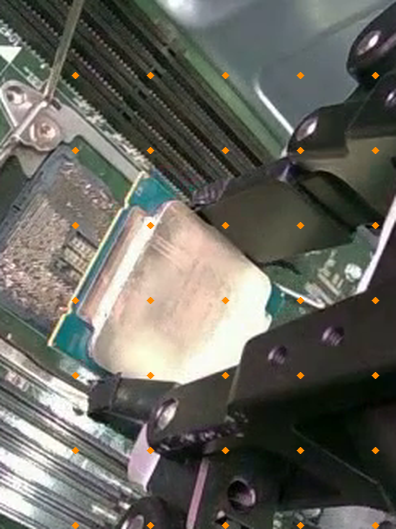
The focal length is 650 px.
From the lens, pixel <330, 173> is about 11.9 cm away.
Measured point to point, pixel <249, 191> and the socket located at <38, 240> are 8.1 cm apart.
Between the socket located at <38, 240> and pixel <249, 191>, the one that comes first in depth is pixel <249, 191>.
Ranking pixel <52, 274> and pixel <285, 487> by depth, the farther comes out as pixel <52, 274>.
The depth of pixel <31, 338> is 19.2 cm.
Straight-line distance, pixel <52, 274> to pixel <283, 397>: 12.8 cm.
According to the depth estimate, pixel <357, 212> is 12.4 cm from the camera.
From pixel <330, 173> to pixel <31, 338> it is 11.0 cm.
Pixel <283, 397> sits 8.0 cm from the camera.
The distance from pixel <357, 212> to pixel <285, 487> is 5.4 cm.
